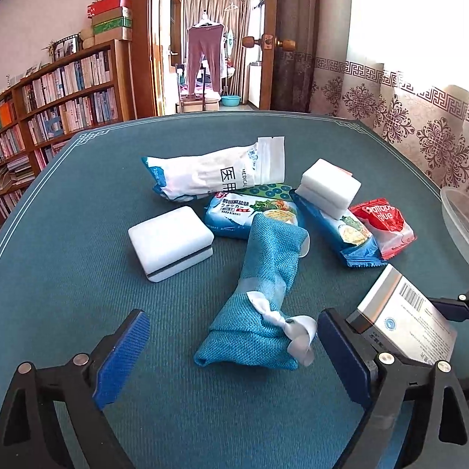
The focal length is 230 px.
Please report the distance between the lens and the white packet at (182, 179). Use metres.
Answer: Its depth is about 0.200 m.
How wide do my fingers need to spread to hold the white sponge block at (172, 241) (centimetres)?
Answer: 5.7 cm, roughly.
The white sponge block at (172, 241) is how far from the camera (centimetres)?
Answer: Roughly 16.6 cm from the viewpoint.
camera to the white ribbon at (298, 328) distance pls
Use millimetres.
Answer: Around 105 mm.
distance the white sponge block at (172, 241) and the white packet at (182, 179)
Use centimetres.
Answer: I get 6.7 cm.
